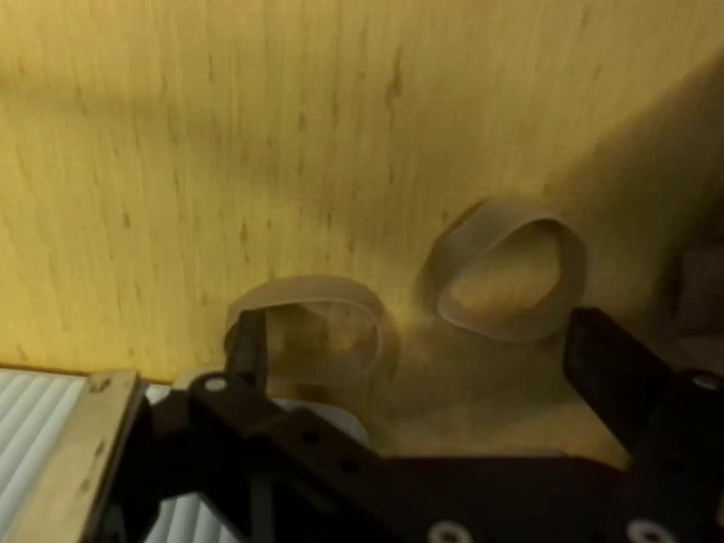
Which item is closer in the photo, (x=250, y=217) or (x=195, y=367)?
(x=250, y=217)

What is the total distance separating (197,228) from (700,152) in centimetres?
13.6

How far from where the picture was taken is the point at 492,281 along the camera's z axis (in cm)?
16.7

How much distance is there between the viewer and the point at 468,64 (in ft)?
0.449

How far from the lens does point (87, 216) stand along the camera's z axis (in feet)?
0.503

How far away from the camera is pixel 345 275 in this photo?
0.165 meters

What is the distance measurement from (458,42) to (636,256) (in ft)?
0.265

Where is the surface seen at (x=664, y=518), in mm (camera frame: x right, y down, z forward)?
(39, 32, 74)

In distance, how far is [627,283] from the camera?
0.169 meters

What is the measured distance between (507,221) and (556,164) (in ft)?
0.063

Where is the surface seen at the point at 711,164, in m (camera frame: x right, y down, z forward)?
(0.091, -0.028, 0.152)

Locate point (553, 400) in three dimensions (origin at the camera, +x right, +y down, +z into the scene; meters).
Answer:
(0.064, 0.043, 0.191)

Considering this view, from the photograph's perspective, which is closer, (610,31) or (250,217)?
(610,31)

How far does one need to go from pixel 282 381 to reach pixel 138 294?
5.4cm

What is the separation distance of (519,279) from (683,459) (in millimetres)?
82

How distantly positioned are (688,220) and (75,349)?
0.621ft

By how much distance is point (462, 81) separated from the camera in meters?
0.139

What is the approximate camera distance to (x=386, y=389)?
0.615ft

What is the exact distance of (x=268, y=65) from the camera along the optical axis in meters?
0.135

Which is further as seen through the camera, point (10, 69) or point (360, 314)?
point (360, 314)

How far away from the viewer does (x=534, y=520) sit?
0.266 ft
